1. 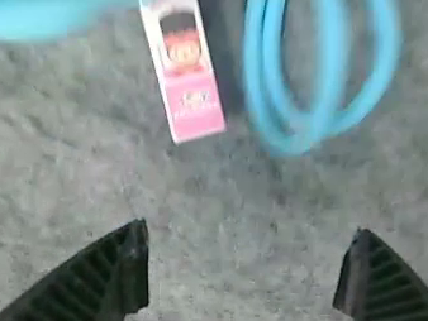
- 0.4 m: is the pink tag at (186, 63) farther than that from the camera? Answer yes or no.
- no
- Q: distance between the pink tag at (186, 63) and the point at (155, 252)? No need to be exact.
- 0.07 m
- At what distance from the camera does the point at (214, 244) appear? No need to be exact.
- 0.19 m
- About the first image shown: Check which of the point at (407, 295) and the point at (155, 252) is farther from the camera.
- the point at (155, 252)
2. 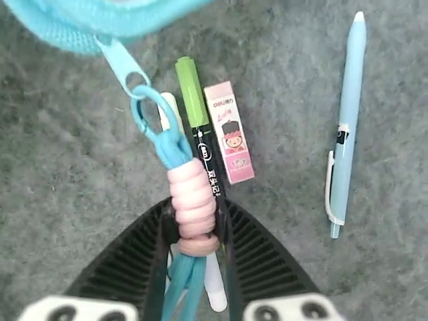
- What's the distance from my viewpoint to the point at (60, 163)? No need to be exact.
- 0.18 m
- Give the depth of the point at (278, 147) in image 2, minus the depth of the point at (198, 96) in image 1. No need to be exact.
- 0.03 m
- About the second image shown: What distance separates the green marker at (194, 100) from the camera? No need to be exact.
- 0.18 m
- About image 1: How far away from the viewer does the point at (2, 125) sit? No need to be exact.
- 0.18 m
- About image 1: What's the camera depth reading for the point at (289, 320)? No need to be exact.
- 0.20 m
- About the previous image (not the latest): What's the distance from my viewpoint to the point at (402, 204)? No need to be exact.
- 0.20 m
